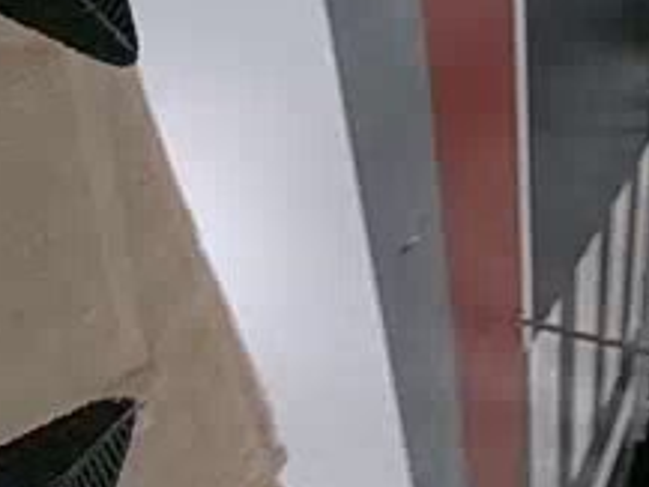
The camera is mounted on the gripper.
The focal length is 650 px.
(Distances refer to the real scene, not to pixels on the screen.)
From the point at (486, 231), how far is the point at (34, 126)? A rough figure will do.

10 feet

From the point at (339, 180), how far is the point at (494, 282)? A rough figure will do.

9 feet

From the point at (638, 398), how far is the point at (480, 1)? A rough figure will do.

19 feet

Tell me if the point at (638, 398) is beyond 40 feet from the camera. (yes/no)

no

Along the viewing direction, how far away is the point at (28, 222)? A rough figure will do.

1 foot

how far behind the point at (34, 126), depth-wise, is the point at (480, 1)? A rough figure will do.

8 feet

